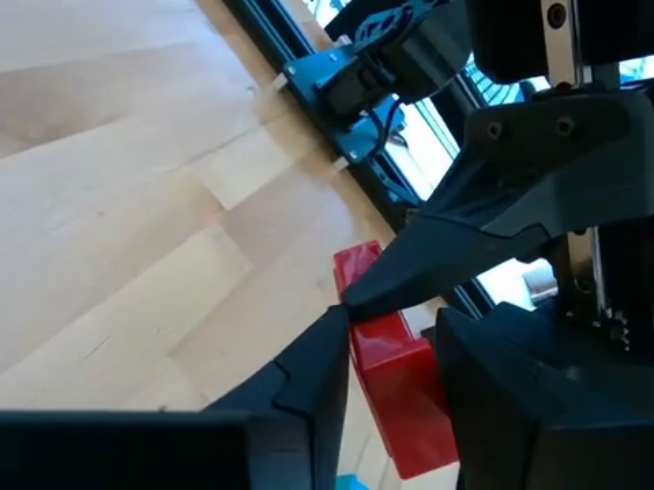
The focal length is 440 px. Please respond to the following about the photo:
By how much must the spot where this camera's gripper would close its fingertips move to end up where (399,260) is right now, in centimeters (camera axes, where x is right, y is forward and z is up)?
(0.3, 0.6, 1.6)

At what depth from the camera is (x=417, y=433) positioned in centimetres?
9.9

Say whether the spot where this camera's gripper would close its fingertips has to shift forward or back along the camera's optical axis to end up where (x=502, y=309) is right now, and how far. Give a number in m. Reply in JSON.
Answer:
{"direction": "forward", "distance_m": 0.054}

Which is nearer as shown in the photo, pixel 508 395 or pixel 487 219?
pixel 508 395

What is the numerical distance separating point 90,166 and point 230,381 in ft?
0.53

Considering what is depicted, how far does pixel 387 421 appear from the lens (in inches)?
3.89

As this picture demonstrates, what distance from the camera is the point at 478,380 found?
0.07 m

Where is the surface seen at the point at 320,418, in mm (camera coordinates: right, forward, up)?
(-1, 65, -26)

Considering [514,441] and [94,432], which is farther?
[514,441]

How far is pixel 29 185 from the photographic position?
252mm

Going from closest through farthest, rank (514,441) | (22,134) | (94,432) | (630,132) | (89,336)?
(94,432) < (514,441) < (630,132) < (89,336) < (22,134)

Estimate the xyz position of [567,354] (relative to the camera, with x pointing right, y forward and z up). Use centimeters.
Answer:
(7.4, 13.1, -3.4)

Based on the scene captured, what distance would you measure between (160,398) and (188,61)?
28.4cm

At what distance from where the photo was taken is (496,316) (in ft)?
0.52

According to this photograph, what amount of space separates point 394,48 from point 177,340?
1.041ft

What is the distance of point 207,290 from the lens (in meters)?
0.30

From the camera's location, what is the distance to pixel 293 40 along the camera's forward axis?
1.672ft

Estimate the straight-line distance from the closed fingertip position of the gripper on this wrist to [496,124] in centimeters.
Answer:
7.3

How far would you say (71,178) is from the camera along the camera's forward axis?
0.887 ft

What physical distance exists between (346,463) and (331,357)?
28.7 cm

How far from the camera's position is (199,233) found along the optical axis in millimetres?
321

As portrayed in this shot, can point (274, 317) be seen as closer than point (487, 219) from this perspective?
No

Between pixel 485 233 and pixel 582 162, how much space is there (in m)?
0.03

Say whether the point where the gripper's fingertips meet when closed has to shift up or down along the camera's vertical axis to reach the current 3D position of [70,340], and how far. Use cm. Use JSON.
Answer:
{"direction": "down", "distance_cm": 2.9}

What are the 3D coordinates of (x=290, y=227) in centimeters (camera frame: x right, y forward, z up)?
(-3.1, 39.2, 1.5)

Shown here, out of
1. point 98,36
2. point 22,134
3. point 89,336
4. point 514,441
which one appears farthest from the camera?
point 98,36

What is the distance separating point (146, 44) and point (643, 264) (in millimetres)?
377
